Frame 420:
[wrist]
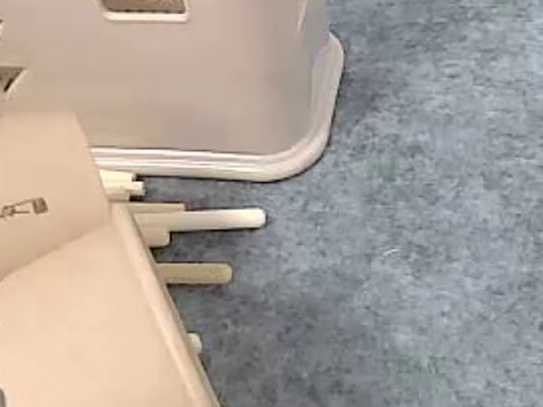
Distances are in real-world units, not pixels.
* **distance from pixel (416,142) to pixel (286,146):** 4.0 centimetres.
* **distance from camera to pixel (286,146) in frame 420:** 27.3 centimetres.
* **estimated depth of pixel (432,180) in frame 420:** 26.5 centimetres.
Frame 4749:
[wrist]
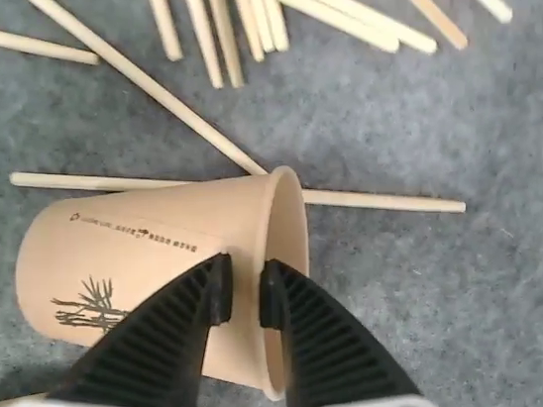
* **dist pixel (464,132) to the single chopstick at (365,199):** 5.4 centimetres.
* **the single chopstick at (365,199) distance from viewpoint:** 19.9 centimetres.
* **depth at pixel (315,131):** 19.4 centimetres.
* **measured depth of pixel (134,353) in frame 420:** 15.2 centimetres.
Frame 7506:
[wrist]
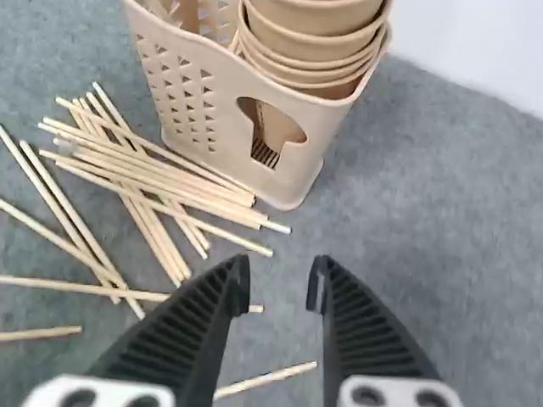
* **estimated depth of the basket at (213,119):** 26.6 centimetres.
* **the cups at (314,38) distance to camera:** 17.0 centimetres.
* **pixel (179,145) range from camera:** 33.9 centimetres.
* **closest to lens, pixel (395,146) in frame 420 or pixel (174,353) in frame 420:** Pixel (174,353) in frame 420.
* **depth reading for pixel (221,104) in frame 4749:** 18.9 centimetres.
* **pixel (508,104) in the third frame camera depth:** 42.1 centimetres.
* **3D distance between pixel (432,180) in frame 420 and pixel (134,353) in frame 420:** 13.6 centimetres.
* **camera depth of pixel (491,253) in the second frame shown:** 21.0 centimetres.
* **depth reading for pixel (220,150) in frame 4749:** 19.2 centimetres.
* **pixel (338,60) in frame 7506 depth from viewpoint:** 18.4 centimetres.
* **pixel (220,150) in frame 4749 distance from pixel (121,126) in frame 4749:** 4.2 centimetres.
